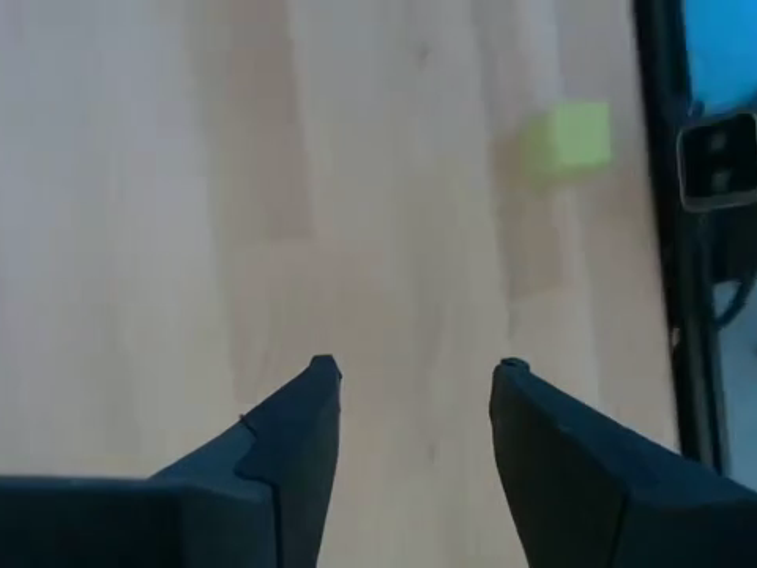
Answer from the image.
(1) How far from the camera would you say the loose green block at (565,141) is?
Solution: 23.9 cm
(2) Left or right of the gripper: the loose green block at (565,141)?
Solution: right
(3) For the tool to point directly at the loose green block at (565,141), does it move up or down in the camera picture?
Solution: up
